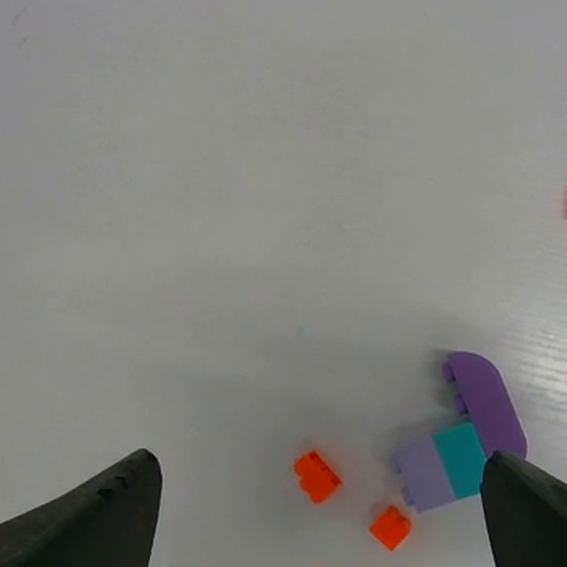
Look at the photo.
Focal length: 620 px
### Splitting the image down the middle, would the left piece hold less or more of the teal brick seen at (461,450) than the right piece?
less

### If this image were displayed mirrored, would the teal brick seen at (461,450) show up on the right or left half?
left

